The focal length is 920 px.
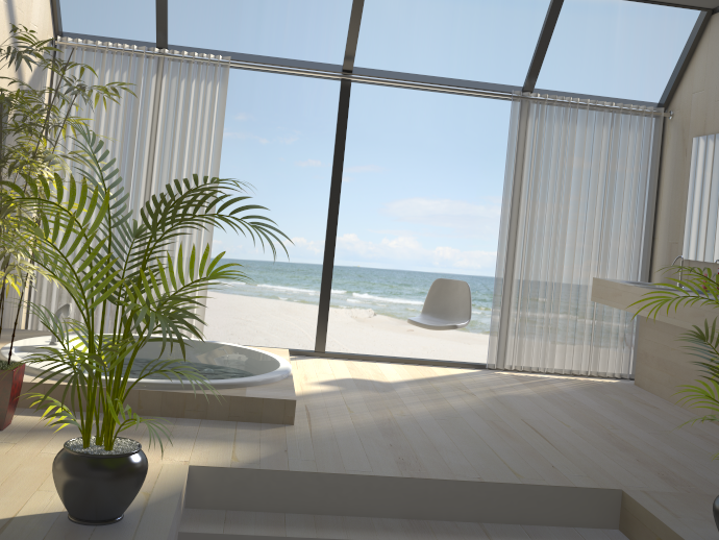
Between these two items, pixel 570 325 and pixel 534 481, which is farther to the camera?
pixel 570 325

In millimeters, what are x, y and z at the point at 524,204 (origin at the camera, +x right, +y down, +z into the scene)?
(1232, -485, 6814)

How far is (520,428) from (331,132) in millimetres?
12492

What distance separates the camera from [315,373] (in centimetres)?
616

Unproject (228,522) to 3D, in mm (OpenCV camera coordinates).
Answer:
(-505, 977, 3689)

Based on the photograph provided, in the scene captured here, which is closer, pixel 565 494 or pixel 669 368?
pixel 565 494

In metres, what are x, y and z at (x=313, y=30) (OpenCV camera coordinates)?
(-0.86, -4.41, 16.80)

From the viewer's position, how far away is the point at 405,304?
56.4ft

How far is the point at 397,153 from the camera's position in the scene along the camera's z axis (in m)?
17.1

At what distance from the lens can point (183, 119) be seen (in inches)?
258

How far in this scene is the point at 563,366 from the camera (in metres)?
6.91

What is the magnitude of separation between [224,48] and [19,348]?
12.1m

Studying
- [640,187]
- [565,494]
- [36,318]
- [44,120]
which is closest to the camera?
[565,494]

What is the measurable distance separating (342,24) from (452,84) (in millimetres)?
10588

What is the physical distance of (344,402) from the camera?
17.4 ft

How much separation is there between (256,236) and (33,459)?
13.3 m

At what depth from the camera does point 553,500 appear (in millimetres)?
3970

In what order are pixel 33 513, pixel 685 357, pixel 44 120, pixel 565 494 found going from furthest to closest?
1. pixel 685 357
2. pixel 44 120
3. pixel 565 494
4. pixel 33 513

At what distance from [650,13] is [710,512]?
14.3 metres

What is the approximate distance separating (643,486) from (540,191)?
3.17 m

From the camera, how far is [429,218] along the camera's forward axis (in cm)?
1709

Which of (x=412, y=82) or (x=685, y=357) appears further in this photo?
(x=412, y=82)

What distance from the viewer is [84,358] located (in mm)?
2946
